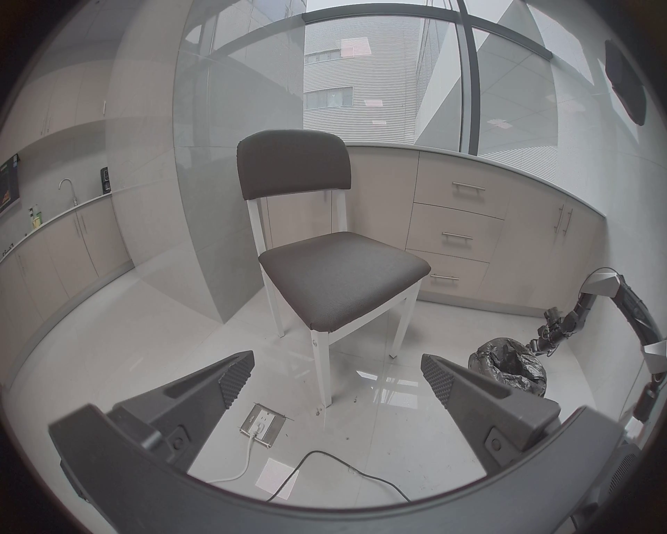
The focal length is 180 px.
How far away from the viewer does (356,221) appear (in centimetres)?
85.5

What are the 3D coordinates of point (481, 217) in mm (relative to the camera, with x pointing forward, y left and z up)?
(655, -662, 223)

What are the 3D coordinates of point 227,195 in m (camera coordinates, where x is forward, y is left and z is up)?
(0.702, 0.477, 0.322)

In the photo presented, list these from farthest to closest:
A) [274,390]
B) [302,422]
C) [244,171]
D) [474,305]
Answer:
[474,305], [274,390], [302,422], [244,171]

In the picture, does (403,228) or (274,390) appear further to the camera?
(403,228)

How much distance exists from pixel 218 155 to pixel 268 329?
0.806m

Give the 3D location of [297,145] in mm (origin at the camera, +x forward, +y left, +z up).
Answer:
(476, 108, 366)

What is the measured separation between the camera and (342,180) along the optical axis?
0.619 meters

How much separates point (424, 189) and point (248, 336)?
102.6cm

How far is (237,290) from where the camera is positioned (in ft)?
2.899

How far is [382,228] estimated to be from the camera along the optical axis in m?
0.833

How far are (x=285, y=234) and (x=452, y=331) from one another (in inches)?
41.07

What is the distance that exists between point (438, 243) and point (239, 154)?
86.2cm

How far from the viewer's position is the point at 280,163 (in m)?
0.466

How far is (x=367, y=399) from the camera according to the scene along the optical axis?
540mm

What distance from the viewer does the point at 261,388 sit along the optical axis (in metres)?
0.557

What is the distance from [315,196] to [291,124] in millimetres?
675

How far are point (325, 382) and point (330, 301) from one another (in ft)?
0.851

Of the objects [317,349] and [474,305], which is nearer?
[317,349]

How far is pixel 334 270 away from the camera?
42.7 centimetres

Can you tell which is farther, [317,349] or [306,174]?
[306,174]

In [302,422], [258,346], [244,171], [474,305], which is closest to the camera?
[244,171]

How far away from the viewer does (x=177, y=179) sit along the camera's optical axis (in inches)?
18.04
